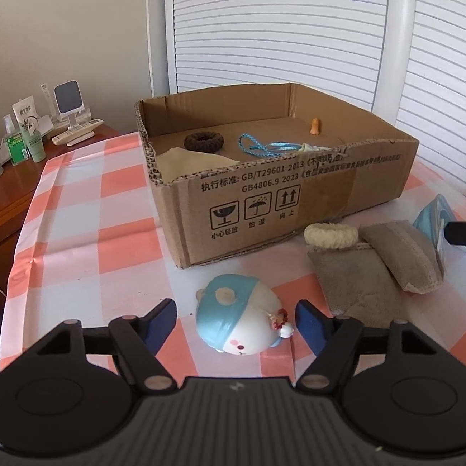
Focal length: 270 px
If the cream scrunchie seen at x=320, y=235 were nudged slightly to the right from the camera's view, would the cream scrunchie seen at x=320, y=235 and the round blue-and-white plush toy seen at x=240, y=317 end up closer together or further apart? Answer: further apart
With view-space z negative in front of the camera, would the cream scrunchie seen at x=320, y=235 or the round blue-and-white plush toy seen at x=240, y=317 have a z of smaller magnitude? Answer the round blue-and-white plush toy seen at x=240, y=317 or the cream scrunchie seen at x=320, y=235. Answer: the round blue-and-white plush toy
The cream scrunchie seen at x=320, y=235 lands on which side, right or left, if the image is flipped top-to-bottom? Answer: right
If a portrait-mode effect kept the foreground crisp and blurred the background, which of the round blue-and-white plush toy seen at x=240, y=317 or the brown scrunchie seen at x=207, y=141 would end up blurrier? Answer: the brown scrunchie
